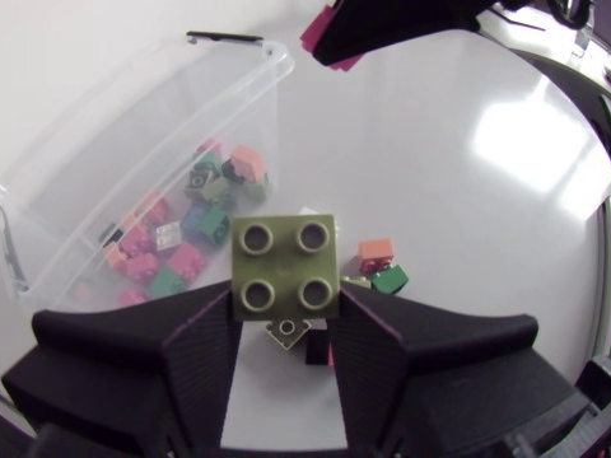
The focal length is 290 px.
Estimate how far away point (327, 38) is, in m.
0.116
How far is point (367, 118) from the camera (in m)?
0.413
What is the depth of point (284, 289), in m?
0.076
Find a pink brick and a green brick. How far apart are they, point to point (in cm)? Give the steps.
Pink brick: at (141, 266), depth ≈ 20.6 cm
Green brick: at (284, 246), depth ≈ 7.8 cm
Gap in the image plane ≈ 11.9 cm
Depth gap = 20.6 - 7.8 = 12.8 cm
Distance = √(gap in the image plane² + depth gap²) = √(11.9² + 12.8²) = 17.5 cm
